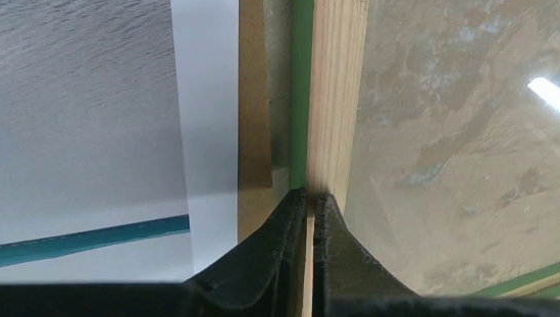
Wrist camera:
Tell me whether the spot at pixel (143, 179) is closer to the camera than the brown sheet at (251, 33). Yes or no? No
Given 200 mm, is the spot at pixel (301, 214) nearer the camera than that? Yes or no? Yes
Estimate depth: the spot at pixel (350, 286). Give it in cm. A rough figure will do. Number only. 7
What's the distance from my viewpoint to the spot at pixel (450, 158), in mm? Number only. 181
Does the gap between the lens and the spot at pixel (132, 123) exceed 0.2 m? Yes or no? No
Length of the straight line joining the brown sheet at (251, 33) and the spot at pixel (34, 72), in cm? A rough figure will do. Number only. 5
